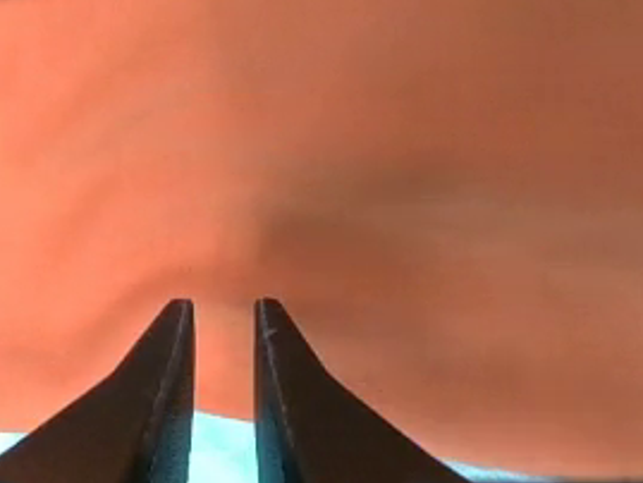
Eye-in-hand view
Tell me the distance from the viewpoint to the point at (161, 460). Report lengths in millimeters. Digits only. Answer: 94
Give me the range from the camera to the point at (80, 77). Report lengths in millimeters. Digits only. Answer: 159
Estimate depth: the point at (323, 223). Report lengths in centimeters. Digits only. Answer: 15.5
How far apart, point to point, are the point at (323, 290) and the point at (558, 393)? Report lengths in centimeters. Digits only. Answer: 4.1
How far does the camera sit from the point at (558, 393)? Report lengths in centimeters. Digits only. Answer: 15.4
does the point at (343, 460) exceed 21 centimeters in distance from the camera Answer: Nope.
